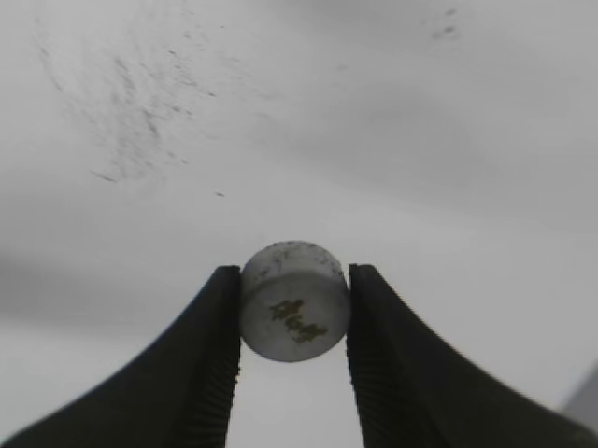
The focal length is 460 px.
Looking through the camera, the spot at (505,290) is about 38 centimeters away.
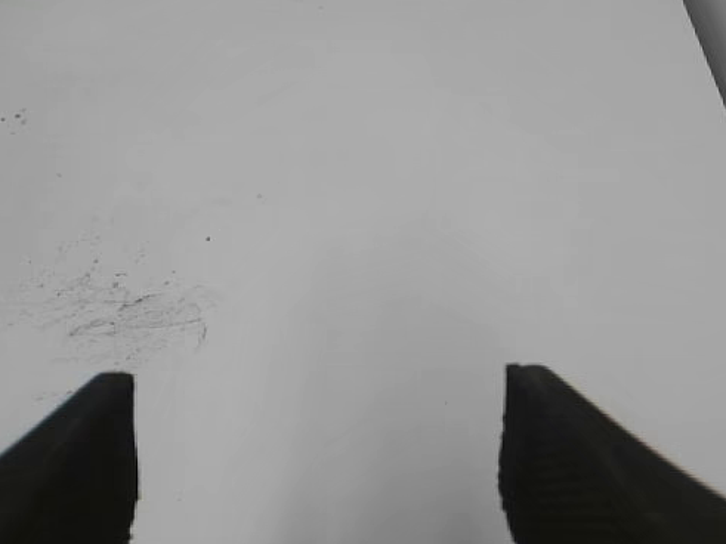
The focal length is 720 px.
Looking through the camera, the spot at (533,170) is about 48 centimeters away.
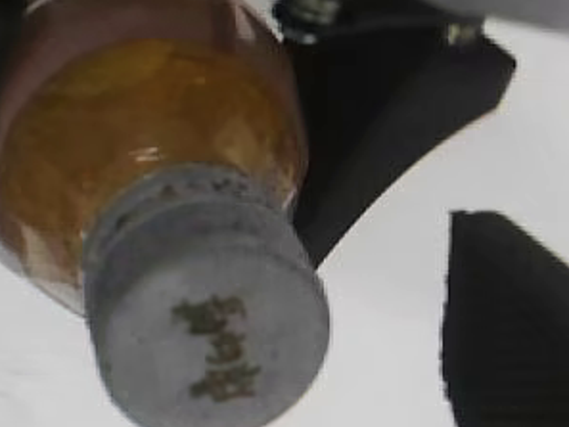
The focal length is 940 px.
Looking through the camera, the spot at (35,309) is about 35 centimeters away.
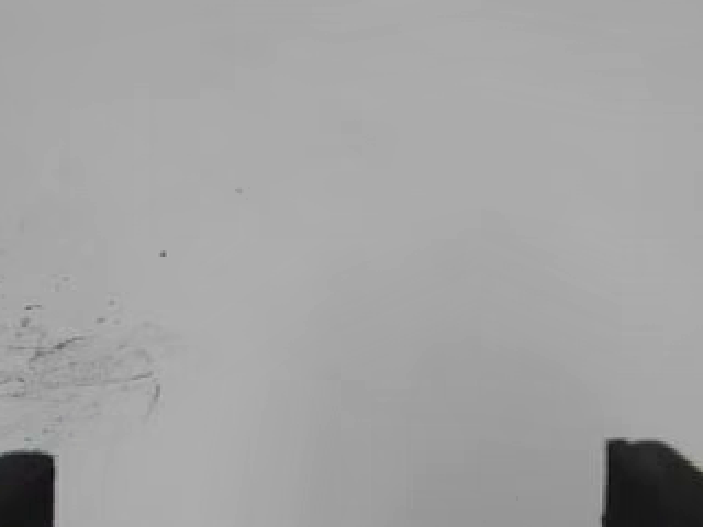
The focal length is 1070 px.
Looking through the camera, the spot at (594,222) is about 45 centimeters away.
